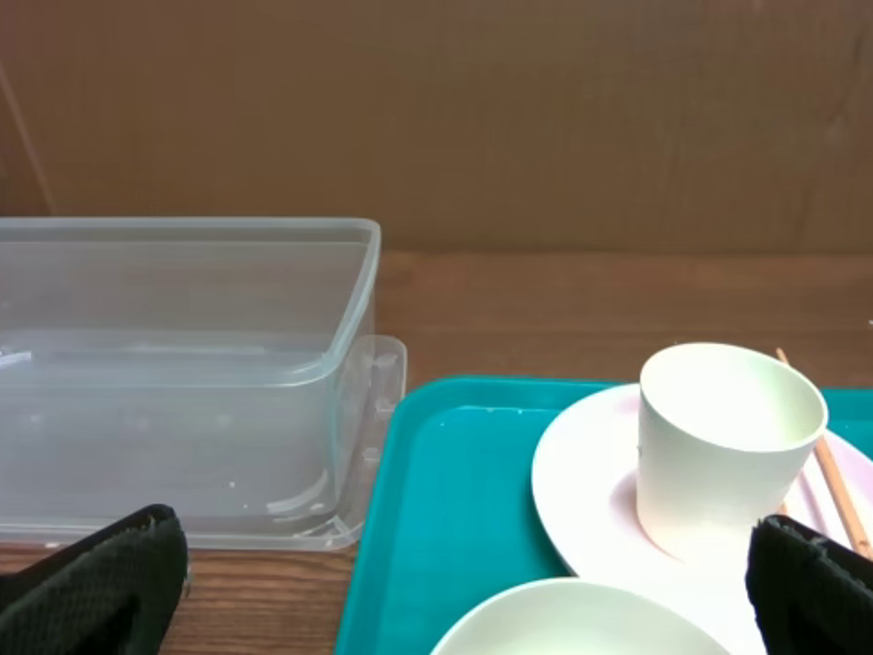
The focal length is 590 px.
Does the cup come in narrower than 5 cm?
Answer:
no
To bring the teal tray located at column 451, row 492 to the cup, is the motion to the right or to the left in the image?
Answer:
right
